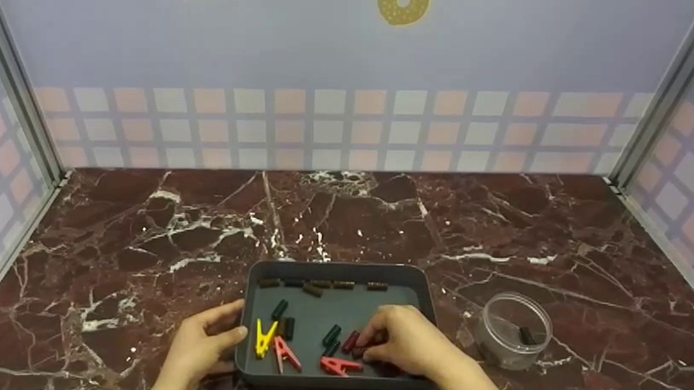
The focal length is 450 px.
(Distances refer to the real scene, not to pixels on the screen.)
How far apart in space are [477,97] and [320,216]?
0.381 meters

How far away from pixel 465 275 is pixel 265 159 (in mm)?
453

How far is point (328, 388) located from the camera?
0.599m

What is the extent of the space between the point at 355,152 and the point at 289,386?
1.641ft

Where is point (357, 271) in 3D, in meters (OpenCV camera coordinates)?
(0.015, 0.124, 0.742)

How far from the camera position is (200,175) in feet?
2.959

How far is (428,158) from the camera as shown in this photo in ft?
3.200

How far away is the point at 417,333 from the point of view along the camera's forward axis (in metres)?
0.569

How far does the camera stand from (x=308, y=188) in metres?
0.900

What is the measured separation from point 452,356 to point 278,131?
54.3 centimetres

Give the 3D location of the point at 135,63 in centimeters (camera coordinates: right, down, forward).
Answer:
(-39.8, -24.8, 79.4)

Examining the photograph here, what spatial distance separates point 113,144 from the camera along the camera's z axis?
2.910 ft

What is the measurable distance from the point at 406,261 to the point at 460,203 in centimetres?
19.7

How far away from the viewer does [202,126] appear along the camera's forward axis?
880 mm

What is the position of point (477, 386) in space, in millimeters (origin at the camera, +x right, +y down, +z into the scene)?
(141, 210, 528)

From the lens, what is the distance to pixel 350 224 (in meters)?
0.833

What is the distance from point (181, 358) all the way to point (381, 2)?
62.7 cm

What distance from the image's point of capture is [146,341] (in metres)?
0.617
